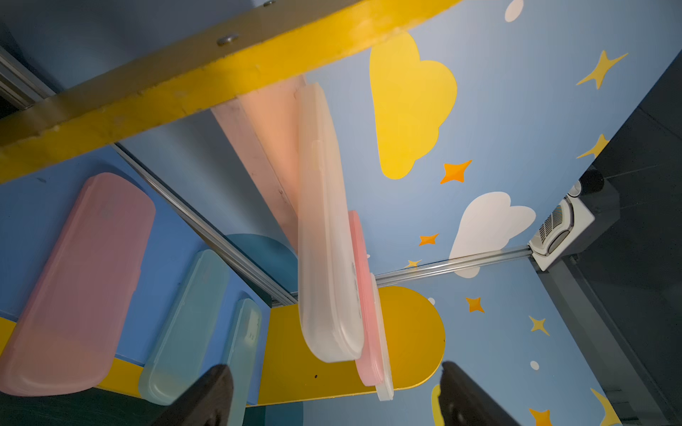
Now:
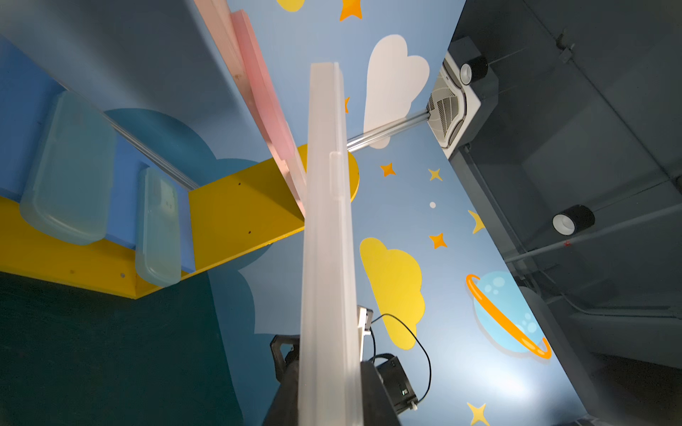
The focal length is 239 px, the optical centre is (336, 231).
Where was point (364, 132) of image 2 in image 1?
[450, 259]
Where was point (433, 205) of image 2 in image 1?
[535, 365]
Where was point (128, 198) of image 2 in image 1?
[221, 335]
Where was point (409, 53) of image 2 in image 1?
[513, 204]
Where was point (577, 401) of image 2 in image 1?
out of view
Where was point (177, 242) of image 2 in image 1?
[249, 380]
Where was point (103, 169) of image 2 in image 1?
[211, 318]
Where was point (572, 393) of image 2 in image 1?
out of view
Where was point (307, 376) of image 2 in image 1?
moved
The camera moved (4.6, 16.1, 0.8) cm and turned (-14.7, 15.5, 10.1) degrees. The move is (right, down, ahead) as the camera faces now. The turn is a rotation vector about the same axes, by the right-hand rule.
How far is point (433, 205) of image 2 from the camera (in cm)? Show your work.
In image 1: (535, 365)
Lens distortion: small, but non-square pixels can throw off triangulation
Estimated depth ≈ 85.3 cm
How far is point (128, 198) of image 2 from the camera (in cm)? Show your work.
In image 1: (221, 335)
Lens distortion: small, but non-square pixels can throw off triangulation
Estimated depth ≈ 38.7 cm
